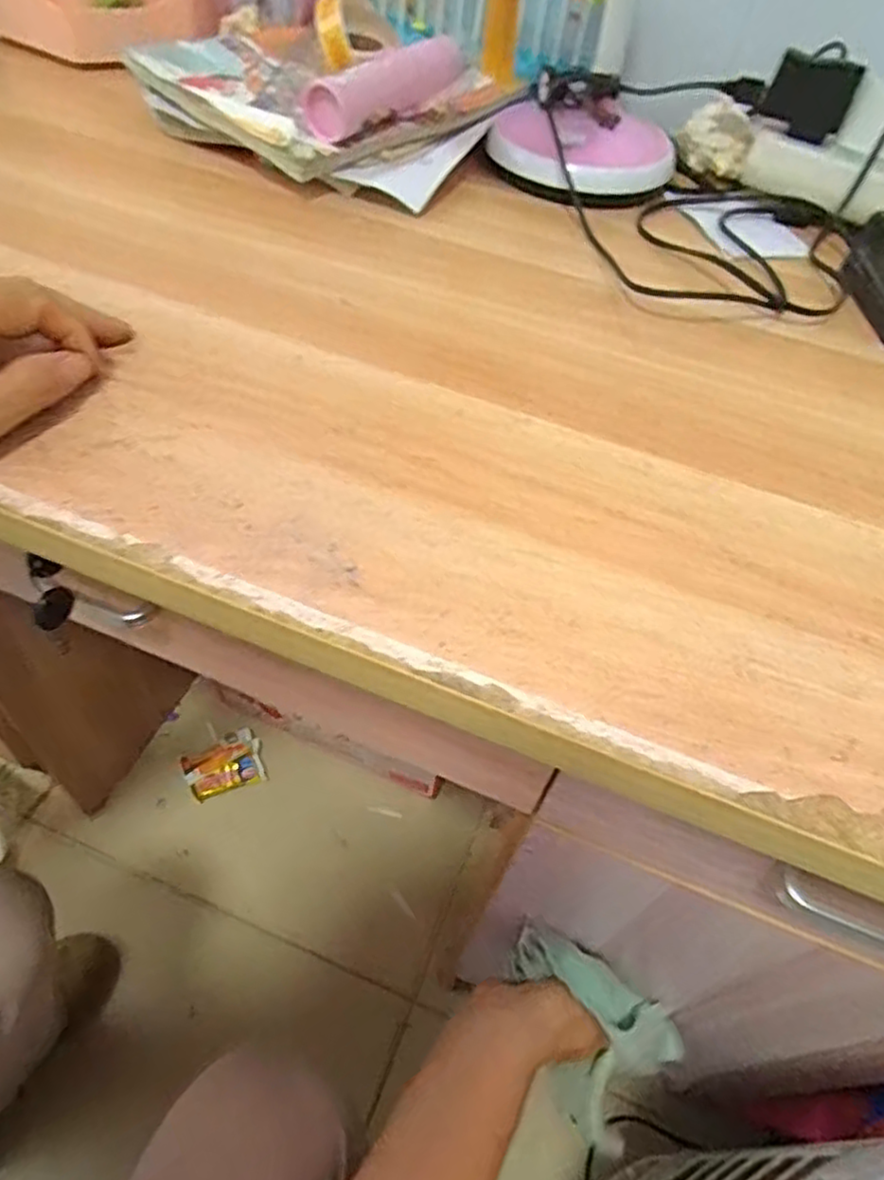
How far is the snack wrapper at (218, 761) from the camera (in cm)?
94.1
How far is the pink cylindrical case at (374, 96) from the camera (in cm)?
49.7
